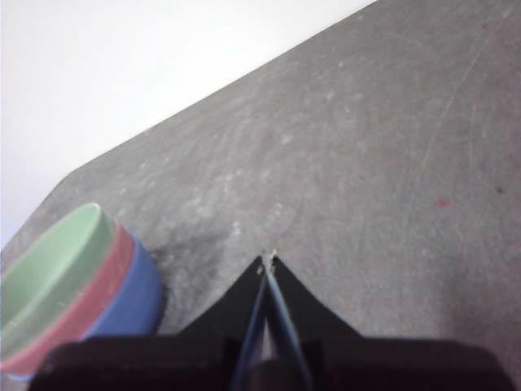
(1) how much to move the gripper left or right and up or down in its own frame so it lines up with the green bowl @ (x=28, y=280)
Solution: It's 232 mm left and 136 mm down in the gripper's frame.
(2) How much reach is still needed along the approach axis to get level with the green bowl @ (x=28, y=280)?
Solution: Roughly 190 mm.
